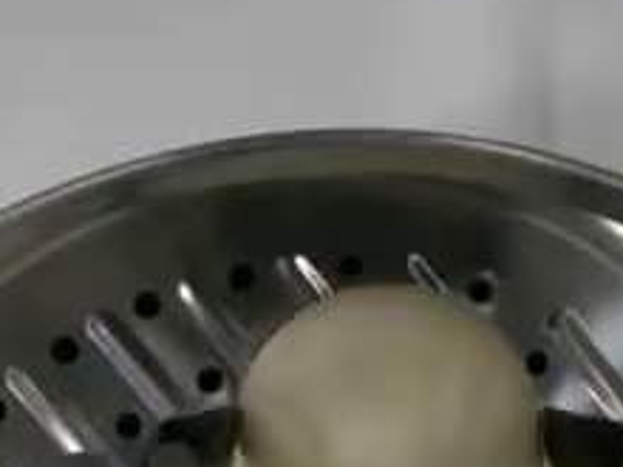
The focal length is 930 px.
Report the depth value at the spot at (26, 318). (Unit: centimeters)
It's 22.8 cm away.
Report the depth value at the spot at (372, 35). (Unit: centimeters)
It's 38.6 cm away.
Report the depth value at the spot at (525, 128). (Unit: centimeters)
It's 39.3 cm away.
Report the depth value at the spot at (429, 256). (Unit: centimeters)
It's 24.2 cm away.
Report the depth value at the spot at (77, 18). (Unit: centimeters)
It's 37.4 cm away.
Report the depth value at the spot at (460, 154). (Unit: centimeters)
It's 17.1 cm away.
